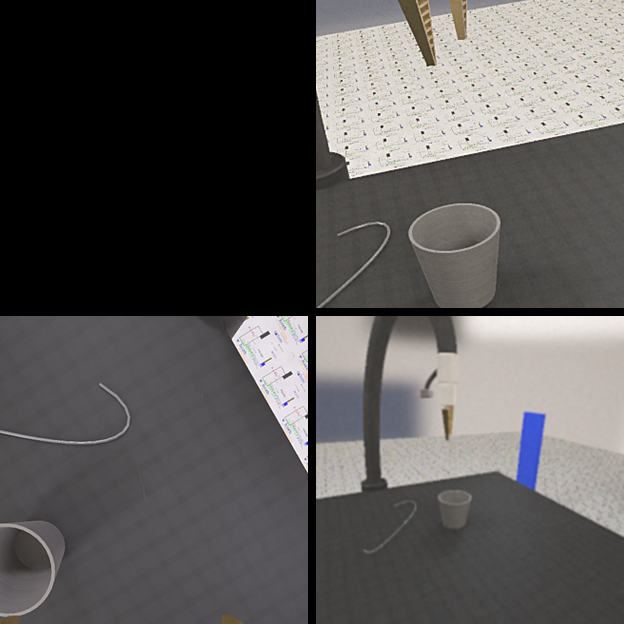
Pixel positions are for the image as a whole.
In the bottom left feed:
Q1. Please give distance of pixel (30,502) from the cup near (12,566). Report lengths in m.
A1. About 0.074 meters

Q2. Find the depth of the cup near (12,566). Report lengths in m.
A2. About 0.292 meters

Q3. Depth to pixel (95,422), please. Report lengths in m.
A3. About 0.313 meters

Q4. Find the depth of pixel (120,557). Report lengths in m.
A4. About 0.316 meters

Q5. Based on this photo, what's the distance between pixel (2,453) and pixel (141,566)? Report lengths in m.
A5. About 0.211 meters

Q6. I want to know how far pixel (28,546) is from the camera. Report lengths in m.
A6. About 0.307 meters

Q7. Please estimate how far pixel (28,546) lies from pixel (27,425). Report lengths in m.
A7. About 0.141 meters

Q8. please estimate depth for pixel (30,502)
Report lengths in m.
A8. About 0.310 meters

